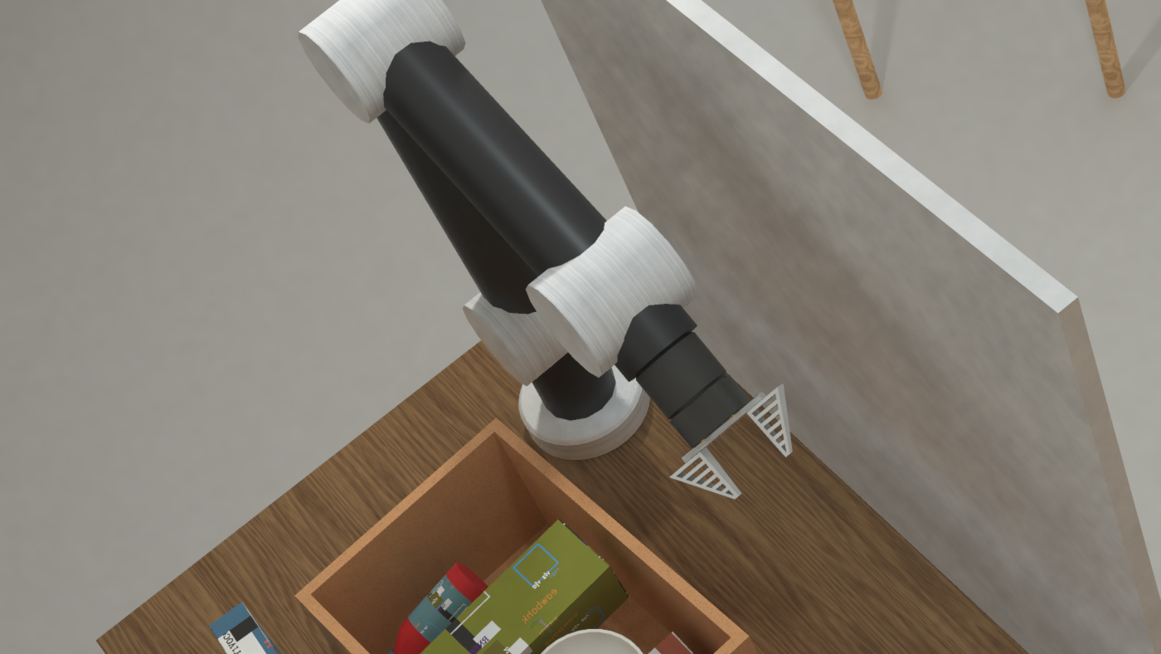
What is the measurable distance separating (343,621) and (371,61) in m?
0.57

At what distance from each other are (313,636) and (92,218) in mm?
1986

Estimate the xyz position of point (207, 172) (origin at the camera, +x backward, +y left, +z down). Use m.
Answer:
(-4.592, 0.630, -0.261)

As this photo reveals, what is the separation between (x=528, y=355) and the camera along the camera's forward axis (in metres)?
2.66

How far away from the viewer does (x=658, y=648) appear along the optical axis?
251.4 cm

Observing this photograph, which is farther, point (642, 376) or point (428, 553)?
point (428, 553)

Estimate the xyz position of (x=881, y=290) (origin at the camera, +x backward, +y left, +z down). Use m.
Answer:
(-2.390, -0.264, -0.032)

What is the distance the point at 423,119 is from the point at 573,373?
426 mm

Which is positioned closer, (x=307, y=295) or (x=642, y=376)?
(x=642, y=376)

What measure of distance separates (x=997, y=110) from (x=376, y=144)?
3.412 feet

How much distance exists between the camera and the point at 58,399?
4382 millimetres

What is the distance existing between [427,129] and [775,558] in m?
0.58

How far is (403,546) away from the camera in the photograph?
8.653ft

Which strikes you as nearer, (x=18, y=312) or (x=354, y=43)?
(x=354, y=43)

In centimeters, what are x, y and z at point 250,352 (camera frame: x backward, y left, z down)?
(-431.5, 52.3, 4.0)

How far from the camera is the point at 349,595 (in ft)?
8.61

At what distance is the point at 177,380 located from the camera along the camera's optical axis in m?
4.33

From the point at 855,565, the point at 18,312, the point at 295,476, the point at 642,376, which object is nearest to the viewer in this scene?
the point at 642,376

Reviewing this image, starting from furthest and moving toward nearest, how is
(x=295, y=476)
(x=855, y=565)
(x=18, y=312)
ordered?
(x=18, y=312)
(x=295, y=476)
(x=855, y=565)

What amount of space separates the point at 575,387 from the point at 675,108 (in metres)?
0.34

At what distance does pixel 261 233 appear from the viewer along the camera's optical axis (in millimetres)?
4466

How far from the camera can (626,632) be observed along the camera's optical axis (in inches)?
104.50

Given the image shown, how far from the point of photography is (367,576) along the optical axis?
8.617 feet
